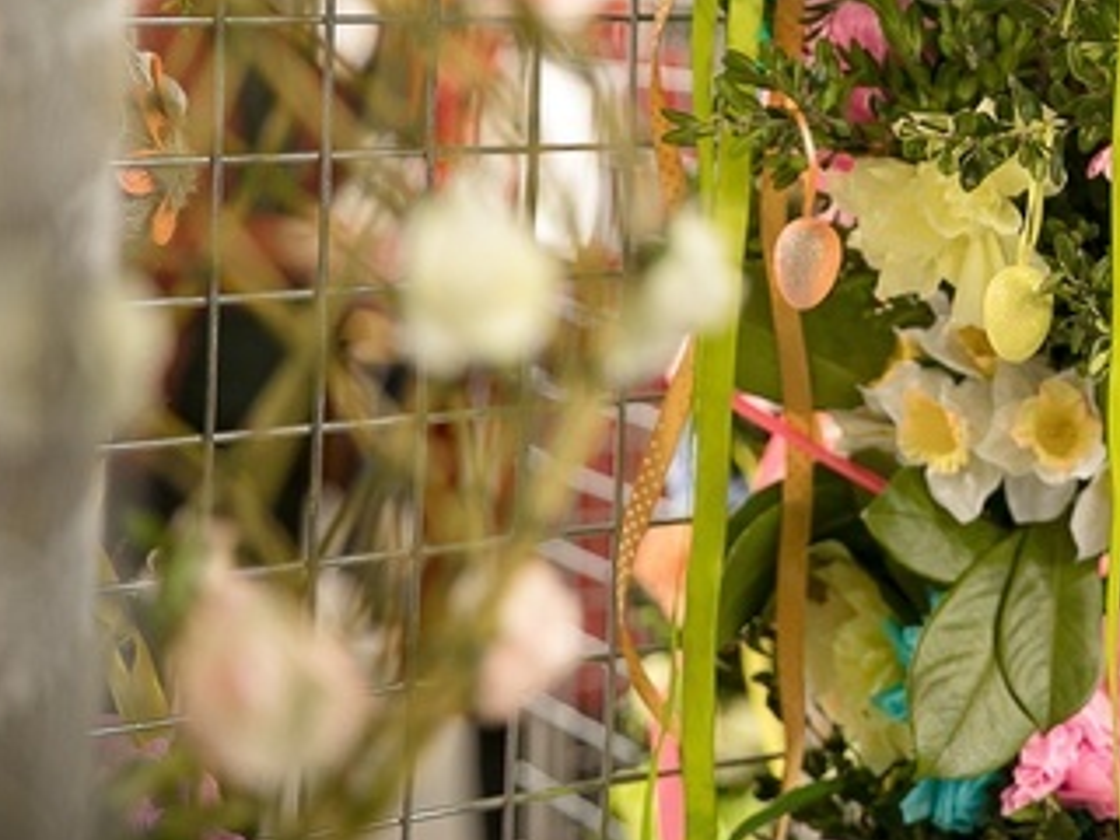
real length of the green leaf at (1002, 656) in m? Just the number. 0.09
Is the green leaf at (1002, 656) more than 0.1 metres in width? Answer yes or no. no
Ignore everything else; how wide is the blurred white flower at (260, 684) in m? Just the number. 0.06
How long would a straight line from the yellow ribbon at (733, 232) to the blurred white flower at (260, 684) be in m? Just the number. 0.39
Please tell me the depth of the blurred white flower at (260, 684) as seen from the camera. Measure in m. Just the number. 0.98
